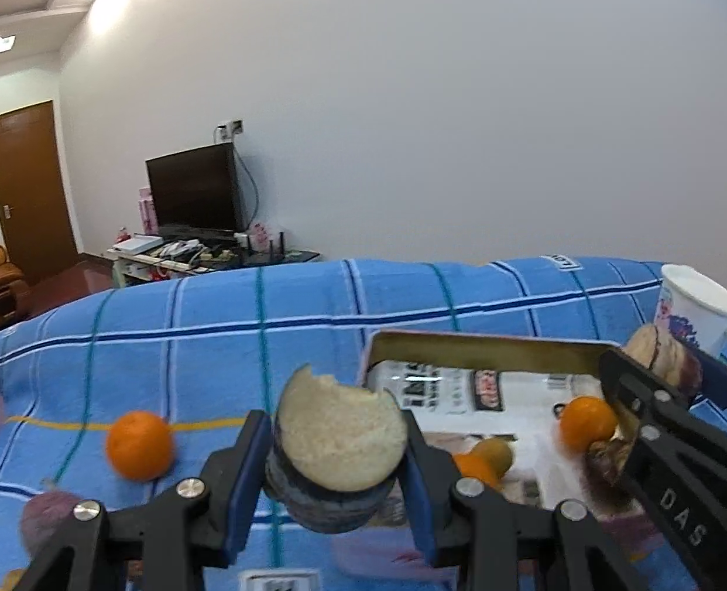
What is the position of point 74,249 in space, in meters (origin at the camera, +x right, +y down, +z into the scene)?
(-3.326, -0.632, 3.146)

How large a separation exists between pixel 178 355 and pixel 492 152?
1.161 metres

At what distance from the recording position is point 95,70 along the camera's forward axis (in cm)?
197.9

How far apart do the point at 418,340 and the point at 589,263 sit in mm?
247

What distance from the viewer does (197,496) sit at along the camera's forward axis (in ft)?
0.208

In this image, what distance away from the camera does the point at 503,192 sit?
1.133m

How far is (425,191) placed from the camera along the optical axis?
1.271 meters

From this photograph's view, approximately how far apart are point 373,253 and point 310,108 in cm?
67.7

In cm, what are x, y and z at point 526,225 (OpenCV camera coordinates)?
(56.4, -24.8, 113.3)

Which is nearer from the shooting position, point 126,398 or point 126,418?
point 126,418

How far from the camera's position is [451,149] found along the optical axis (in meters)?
1.165

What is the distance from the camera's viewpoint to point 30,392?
0.711 ft

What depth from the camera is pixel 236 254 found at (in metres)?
1.497

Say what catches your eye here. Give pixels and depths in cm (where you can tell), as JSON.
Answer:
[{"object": "cloth", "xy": [47, 392], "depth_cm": 21.7}, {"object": "brown door", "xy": [27, 192]}, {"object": "tin", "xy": [475, 470]}, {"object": "dark television", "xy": [195, 186], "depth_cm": 165.4}]

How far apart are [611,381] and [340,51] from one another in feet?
4.836

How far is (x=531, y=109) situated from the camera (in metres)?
0.971

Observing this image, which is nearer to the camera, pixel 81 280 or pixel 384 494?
pixel 384 494

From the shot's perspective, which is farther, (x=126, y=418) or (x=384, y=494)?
(x=126, y=418)
